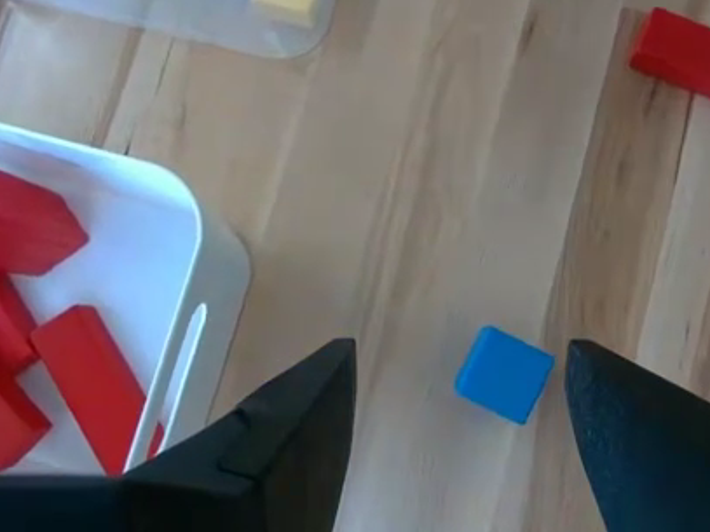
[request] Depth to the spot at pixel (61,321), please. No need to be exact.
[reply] I'd say 26 cm.
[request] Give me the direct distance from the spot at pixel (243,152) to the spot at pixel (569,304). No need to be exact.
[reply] Looks like 17 cm.
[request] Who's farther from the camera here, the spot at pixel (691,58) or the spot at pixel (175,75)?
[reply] The spot at pixel (175,75), I'd say.
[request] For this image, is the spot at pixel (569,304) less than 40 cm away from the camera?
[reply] yes
